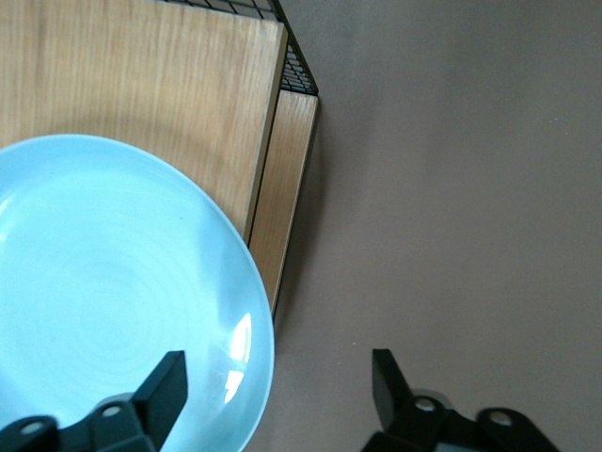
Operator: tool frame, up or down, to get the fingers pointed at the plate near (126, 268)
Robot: up
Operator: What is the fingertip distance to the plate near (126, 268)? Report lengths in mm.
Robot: 89
